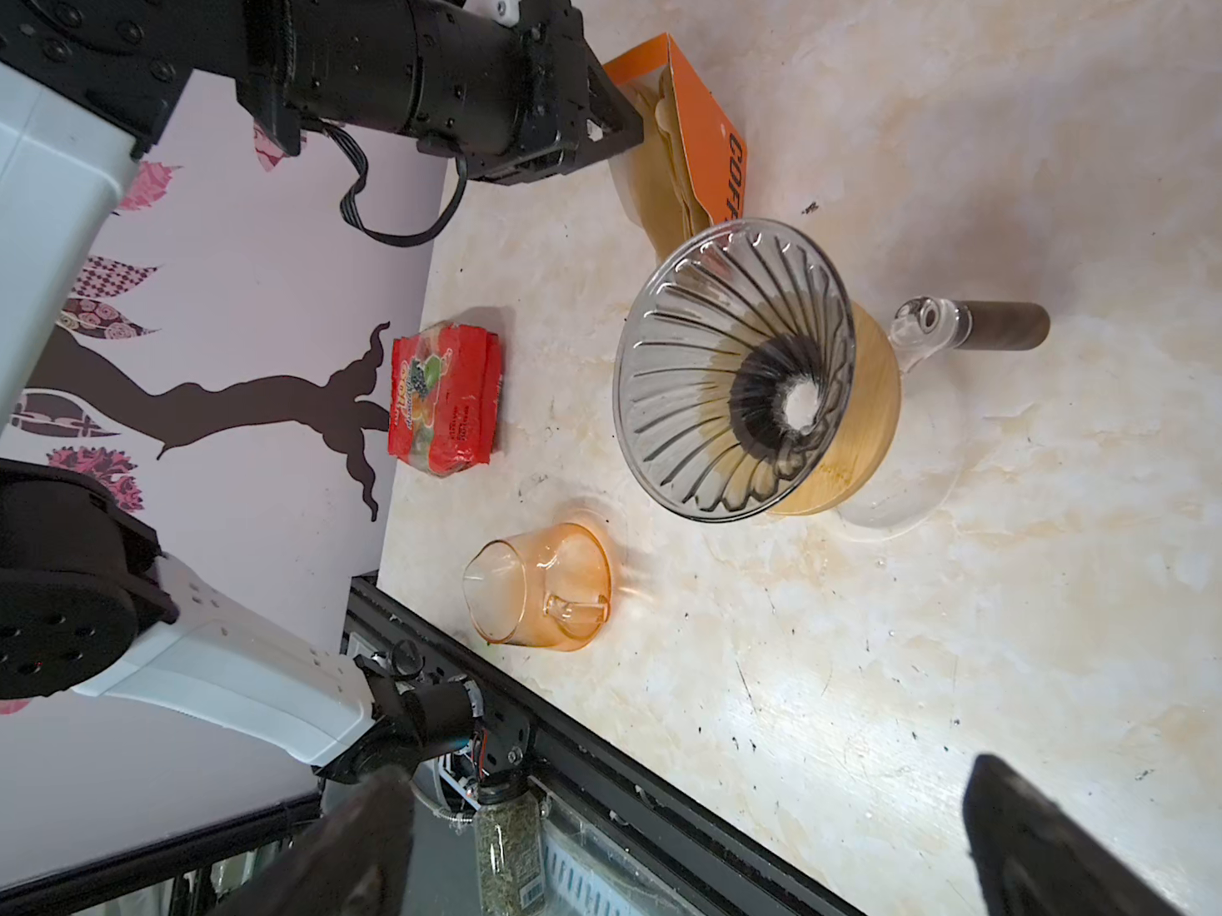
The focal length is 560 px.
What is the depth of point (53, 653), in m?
0.26
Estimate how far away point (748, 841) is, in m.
0.39
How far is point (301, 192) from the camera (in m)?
0.66
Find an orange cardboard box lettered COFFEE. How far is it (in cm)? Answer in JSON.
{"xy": [684, 175], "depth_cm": 37.1}
